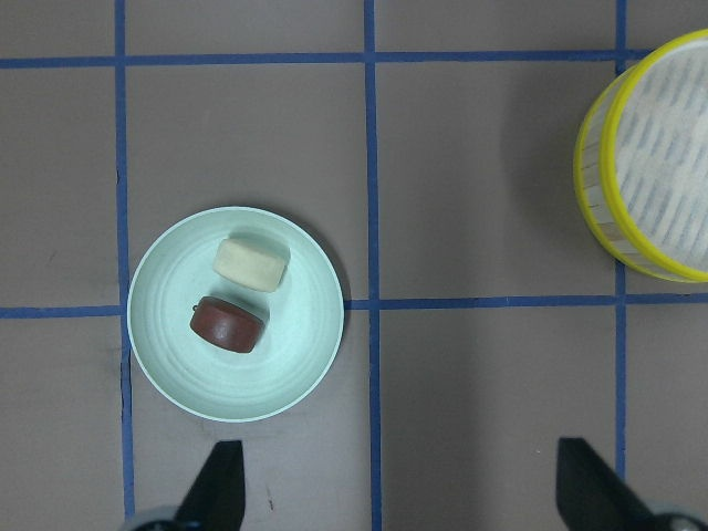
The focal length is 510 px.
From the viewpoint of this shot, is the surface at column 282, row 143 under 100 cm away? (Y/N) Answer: Y
